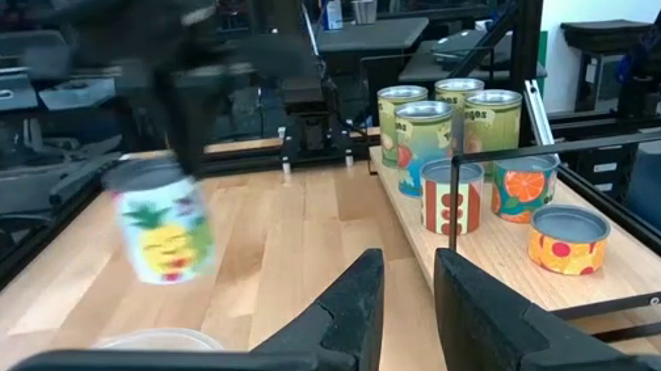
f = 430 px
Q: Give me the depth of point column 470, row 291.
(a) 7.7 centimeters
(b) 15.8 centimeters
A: a
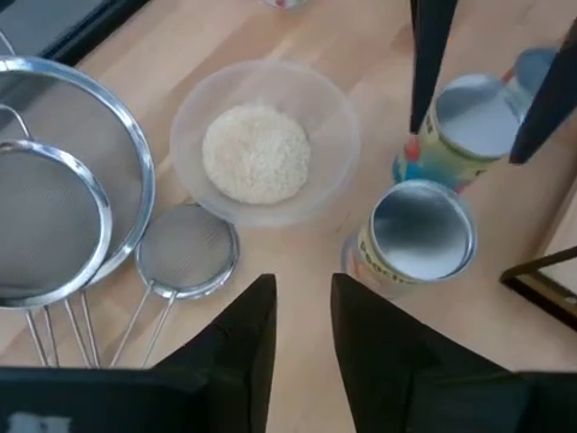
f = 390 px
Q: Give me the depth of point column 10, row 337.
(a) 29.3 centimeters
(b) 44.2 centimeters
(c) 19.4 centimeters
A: a
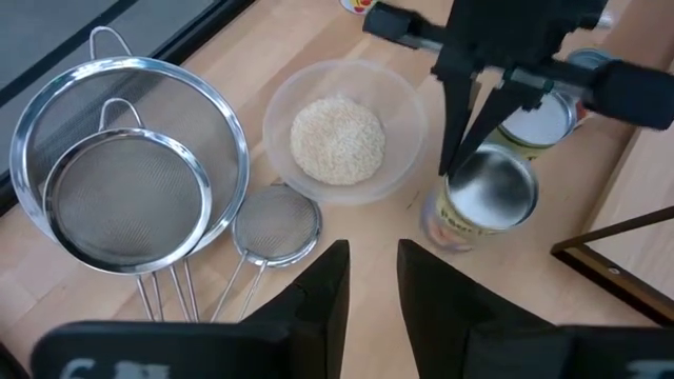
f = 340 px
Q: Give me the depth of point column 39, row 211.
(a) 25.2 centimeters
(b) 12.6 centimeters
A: a
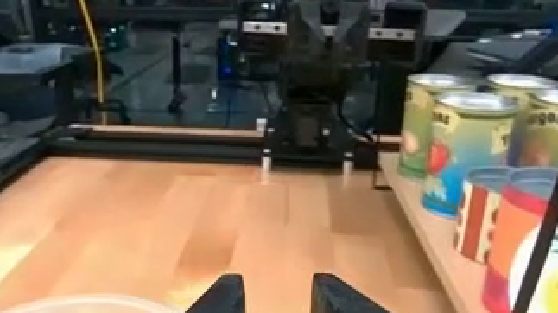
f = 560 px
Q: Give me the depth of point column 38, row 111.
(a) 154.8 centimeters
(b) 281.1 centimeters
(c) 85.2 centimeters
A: b
